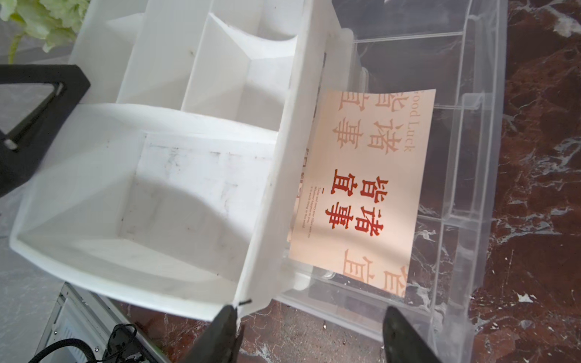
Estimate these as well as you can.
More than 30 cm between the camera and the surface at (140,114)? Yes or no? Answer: no
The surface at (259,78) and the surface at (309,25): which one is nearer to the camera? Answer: the surface at (309,25)
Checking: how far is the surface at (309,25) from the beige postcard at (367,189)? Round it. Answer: roughly 12 cm
